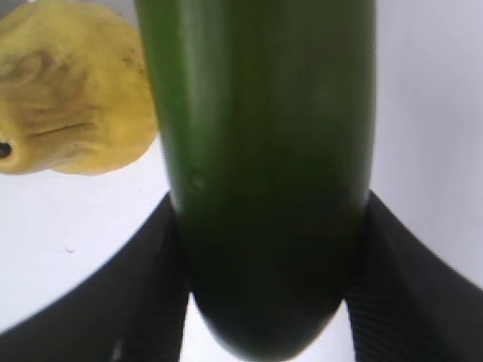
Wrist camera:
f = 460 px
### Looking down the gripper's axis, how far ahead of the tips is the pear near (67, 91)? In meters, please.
About 0.046 meters

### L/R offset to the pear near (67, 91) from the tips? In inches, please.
2.6 inches to the left

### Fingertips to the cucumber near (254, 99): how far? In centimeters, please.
About 5.2 centimeters

